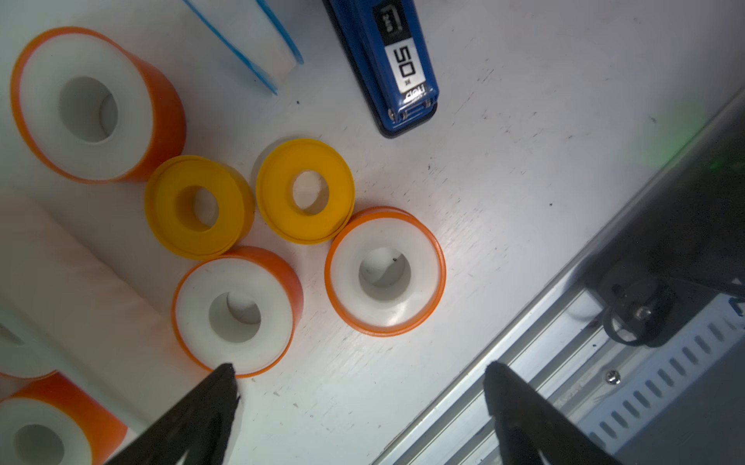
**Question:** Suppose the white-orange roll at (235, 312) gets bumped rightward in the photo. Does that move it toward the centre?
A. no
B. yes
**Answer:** B

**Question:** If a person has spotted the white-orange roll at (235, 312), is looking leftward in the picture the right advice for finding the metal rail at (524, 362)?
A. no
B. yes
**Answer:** A

